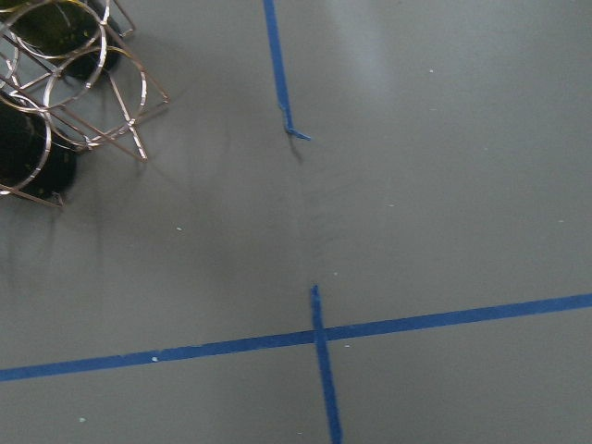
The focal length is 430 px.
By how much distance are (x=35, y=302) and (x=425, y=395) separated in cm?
33.5

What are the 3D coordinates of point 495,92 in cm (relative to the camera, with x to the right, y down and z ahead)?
(17.0, -11.3, 36.7)

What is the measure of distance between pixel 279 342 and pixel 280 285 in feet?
0.150

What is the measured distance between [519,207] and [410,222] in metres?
0.087

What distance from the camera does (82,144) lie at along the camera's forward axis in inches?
15.49

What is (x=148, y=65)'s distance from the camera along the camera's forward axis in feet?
1.346

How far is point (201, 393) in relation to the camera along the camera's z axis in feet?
1.128

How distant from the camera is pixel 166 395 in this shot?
0.347 metres

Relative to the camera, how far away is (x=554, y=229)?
33.9cm

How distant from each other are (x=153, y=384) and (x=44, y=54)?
292 mm

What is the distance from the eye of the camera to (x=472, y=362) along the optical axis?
12.85 inches

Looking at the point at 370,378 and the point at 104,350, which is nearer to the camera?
the point at 370,378

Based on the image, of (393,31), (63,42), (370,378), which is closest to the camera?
(370,378)

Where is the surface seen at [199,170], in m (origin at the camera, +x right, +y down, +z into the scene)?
(-0.086, -0.048, 0.383)

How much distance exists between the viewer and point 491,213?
1.138 feet

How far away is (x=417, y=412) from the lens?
0.324 metres

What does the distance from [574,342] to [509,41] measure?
10.05 inches

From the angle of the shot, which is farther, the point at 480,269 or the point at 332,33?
the point at 332,33

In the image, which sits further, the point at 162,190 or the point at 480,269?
the point at 162,190

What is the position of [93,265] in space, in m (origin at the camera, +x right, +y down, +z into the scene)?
(-0.177, 0.036, 0.376)

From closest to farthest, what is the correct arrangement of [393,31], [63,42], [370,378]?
[370,378]
[63,42]
[393,31]

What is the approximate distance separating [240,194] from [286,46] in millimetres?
146

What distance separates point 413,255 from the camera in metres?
0.347
